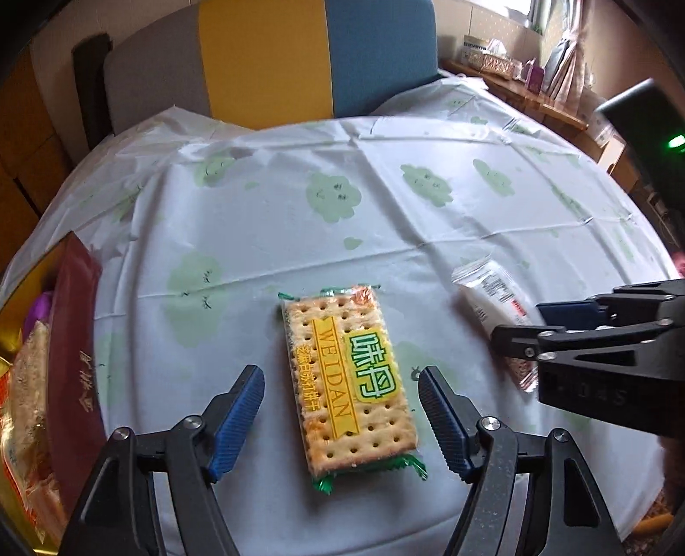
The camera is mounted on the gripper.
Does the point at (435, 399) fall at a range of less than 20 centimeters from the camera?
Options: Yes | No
Yes
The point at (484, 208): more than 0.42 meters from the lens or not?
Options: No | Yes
No
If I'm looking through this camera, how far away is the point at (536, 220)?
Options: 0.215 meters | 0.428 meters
0.215 meters
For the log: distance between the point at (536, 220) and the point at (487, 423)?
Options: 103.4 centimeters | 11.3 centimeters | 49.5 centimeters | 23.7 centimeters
23.7 centimeters
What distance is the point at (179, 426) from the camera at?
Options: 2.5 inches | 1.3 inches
2.5 inches
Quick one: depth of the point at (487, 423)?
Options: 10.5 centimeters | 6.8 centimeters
6.8 centimeters
